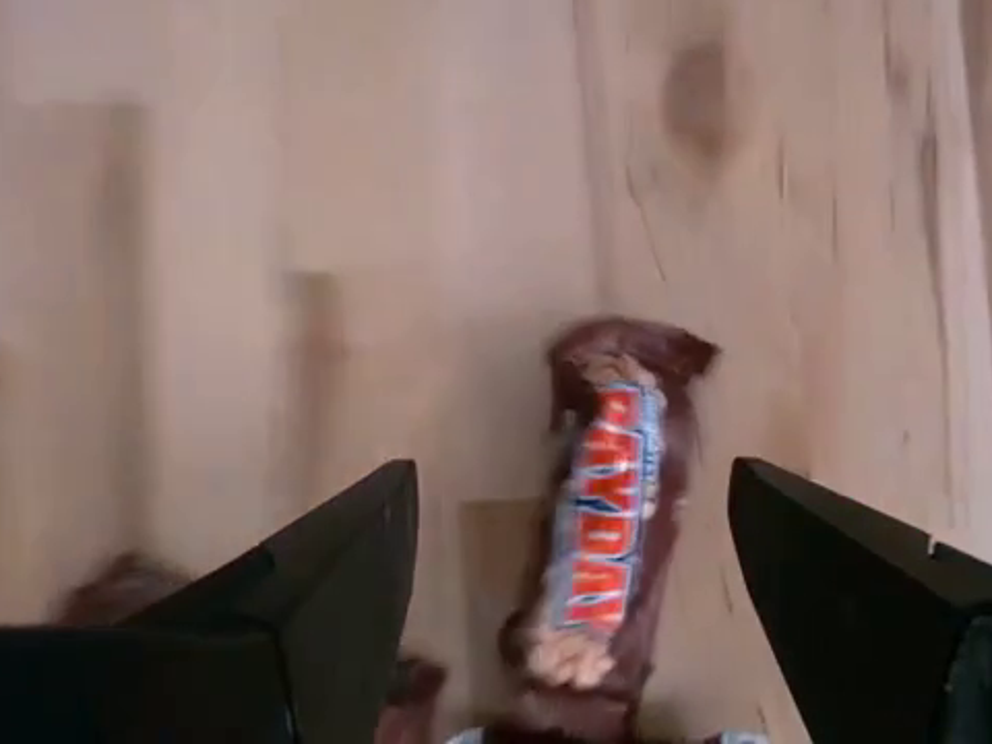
> To point the jaws dead-on at the dark brown candy bar @ 608,525, how much should they move horizontally and vertically in the end effector's frame?
1) 9 mm to the right, 27 mm up 2) 9 mm to the right, 27 mm down
2
> Forward gap along the tool axis between gripper tips and the dark brown candy bar @ 608,525?
1) 62 mm 2) 29 mm 3) 130 mm 4) 274 mm
2
